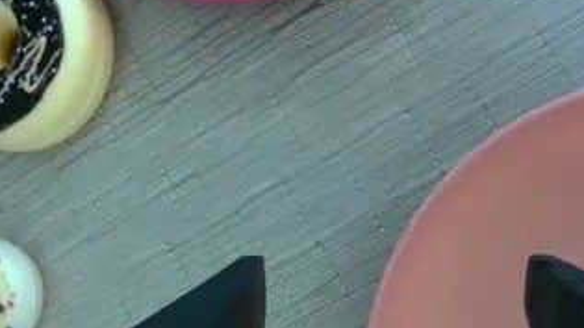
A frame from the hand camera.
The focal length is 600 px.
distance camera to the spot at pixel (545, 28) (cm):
21.4
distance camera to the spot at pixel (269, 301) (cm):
23.7
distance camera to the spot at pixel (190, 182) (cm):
25.1
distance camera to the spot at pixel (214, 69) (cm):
25.2
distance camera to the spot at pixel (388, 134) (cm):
22.8
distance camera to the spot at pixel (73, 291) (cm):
26.4
